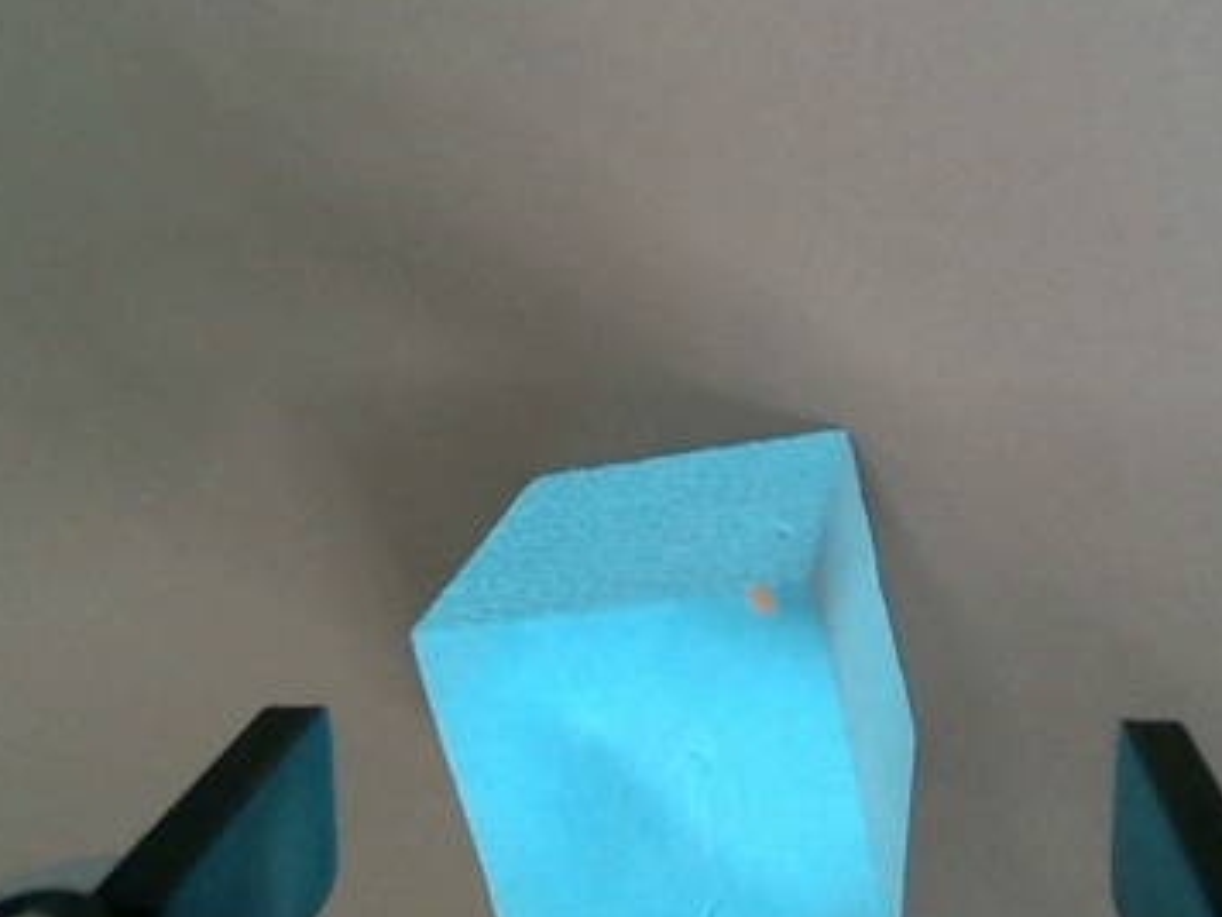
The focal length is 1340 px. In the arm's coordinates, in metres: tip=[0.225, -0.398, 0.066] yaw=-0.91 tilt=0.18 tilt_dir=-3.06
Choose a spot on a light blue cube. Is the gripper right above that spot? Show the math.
Light blue cube: pixel (677, 733)
Where the gripper would land: (743, 724)
Offset right in the image ≈ -0.009 m
Offset up in the image ≈ -0.002 m
Image right, in the arm's axes = (cos(yaw), sin(yaw)) = (cos(-0.91), sin(-0.91)) = (0.614, -0.790)
Image up, in the arm's axes = (-sin(yaw), cos(yaw)) = (0.790, 0.614)
Move = offset right * image right + offset up * image up = -0.009 * (0.614, -0.790) + (-0.002) * (0.790, 0.614) = (-0.007, 0.006) m
Target = tip + move = (0.225, -0.398) + (-0.007, 0.006) = (0.218, -0.392) m
Length of the move = sqrt((-0.007)^2 + 0.006^2) = 0.009 m
Lined up (within 0.02 m)? 0.009 < 0.02, so yes
